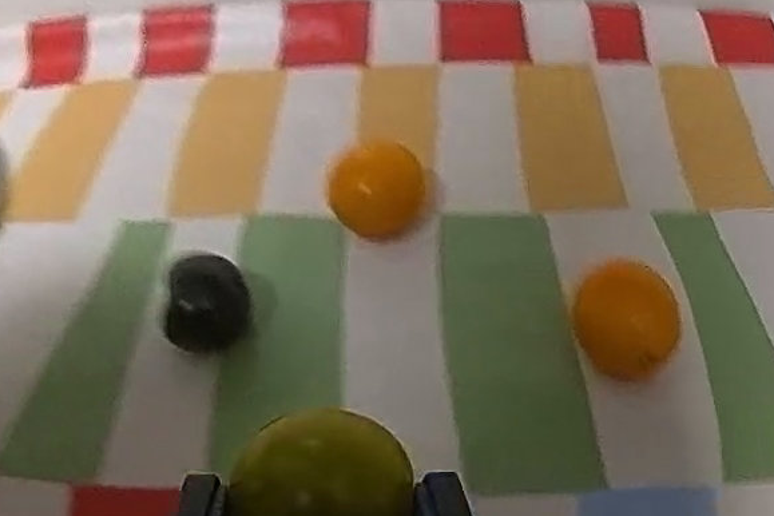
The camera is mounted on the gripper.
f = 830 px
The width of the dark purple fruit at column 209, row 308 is 1.0 inches.
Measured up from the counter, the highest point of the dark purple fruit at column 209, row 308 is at 0.9 inches.
